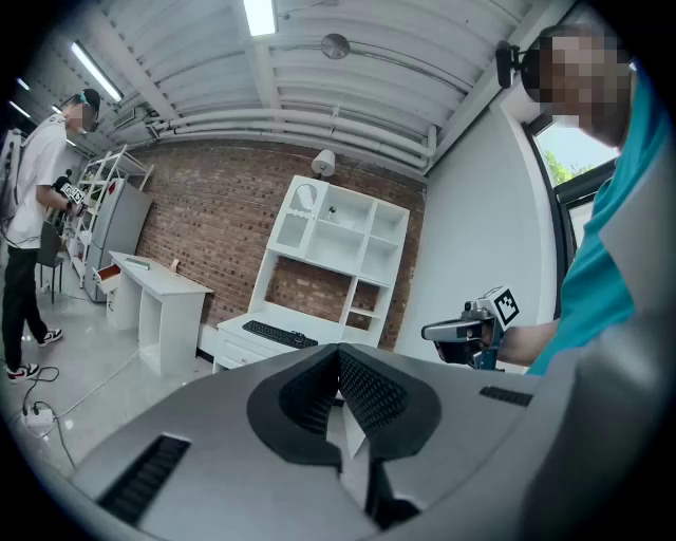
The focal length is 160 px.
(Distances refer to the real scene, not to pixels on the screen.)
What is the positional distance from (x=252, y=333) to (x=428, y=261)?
1.465 m

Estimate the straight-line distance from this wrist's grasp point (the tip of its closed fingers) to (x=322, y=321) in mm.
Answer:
1287

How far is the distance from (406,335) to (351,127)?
1.971 metres

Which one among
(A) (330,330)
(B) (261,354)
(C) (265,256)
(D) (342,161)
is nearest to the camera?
(B) (261,354)

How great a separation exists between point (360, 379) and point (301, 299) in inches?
54.62

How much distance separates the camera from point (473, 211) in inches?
35.82

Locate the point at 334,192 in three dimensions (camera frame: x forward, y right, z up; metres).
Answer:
(1.275, -0.032, 0.637)

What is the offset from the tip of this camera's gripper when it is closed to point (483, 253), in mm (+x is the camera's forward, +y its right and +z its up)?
(673, 883, 147)

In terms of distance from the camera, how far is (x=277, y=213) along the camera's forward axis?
146.1 cm

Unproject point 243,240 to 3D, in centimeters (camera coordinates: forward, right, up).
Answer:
(141.3, -91.8, 27.1)

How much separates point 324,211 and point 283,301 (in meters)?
0.869

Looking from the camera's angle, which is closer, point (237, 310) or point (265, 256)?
point (265, 256)

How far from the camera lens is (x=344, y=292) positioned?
1.440m

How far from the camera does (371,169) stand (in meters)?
1.598

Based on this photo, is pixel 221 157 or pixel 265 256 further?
pixel 221 157

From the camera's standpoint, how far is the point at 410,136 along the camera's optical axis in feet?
4.546

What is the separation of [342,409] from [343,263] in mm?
1520

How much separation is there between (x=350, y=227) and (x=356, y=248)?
0.223 m

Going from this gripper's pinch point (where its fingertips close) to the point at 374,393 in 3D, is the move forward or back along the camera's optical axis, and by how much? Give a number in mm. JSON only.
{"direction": "back", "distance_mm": 44}

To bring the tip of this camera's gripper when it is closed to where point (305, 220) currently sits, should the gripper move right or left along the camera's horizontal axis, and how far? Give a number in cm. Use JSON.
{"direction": "left", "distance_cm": 24.9}

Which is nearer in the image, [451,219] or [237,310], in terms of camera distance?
[451,219]

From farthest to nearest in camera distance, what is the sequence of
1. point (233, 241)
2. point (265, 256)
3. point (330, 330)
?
point (233, 241) > point (330, 330) > point (265, 256)

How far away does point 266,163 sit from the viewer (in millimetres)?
1508

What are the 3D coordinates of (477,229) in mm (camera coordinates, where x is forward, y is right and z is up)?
(854, 933, 257)

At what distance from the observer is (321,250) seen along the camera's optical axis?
137.7 centimetres

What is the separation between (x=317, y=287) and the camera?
1.424 m

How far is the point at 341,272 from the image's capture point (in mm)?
1189
